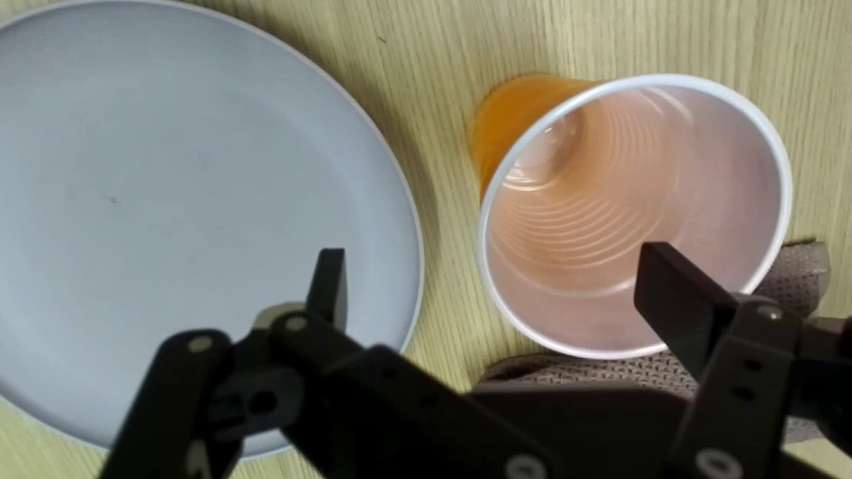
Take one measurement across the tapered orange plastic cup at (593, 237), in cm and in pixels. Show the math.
Real size: about 9.4 cm
Edge pixels: (495, 303), (769, 122)
Apparent size = sqrt((769 - 495)^2 + (303 - 122)^2) = 328 px
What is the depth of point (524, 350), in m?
0.325
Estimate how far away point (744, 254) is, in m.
0.176
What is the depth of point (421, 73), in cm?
25.9
